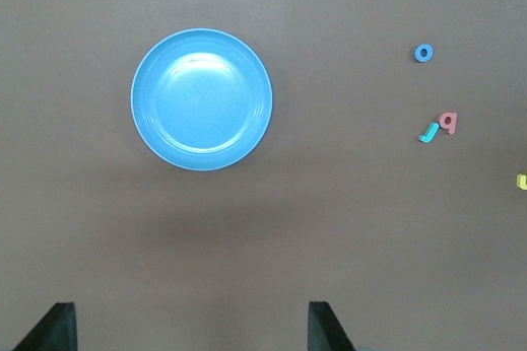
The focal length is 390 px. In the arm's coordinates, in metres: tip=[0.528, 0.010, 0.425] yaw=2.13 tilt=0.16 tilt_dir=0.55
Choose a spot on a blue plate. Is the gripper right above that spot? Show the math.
Blue plate: at (201, 100)
Going straight down, the gripper lands at: (211, 133)
Offset right in the image ≈ -0.013 m
Offset up in the image ≈ 0.047 m
Image right, in the arm's axes = (cos(yaw), sin(yaw)) = (cos(2.13), sin(2.13)) = (-0.531, 0.848)
Image up, in the arm's axes = (-sin(yaw), cos(yaw)) = (-0.848, -0.531)
Move = offset right × image right + offset up × image up = -0.013 × (-0.531, 0.848) + 0.047 × (-0.848, -0.531) = (-0.033, -0.036) m
New position = tip + move = (0.528, 0.010) + (-0.033, -0.036) = (0.495, -0.026) m
Length of the move = √((-0.033)² + (-0.036)²) = 0.049 m
Lined up (within 0.02 m)? 0.049 ≥ 0.02, so no
